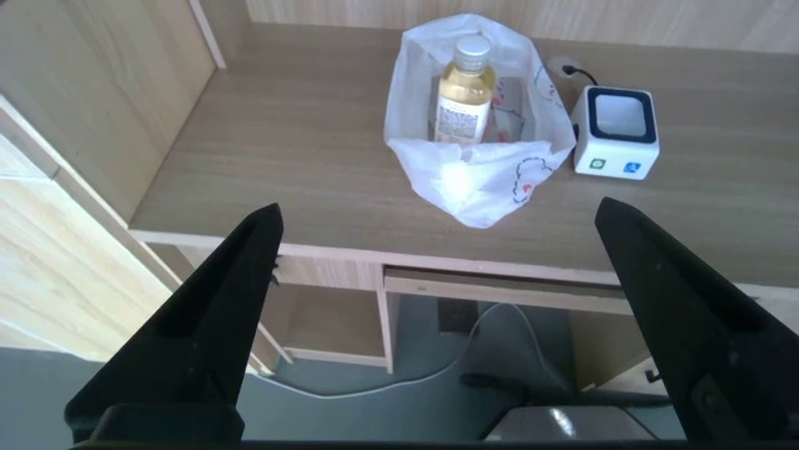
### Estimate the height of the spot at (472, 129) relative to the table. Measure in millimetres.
~87 mm

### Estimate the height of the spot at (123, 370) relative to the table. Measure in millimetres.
~359 mm

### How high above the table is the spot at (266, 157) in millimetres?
~0 mm

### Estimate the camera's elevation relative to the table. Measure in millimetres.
~435 mm

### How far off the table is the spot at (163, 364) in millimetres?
~357 mm

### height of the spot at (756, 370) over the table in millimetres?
~361 mm

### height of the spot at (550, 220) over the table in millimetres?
~0 mm

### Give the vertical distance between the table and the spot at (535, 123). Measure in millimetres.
~38 mm

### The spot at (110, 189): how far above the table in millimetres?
~48 mm

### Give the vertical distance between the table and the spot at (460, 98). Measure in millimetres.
~129 mm

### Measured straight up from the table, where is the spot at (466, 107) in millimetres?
~120 mm

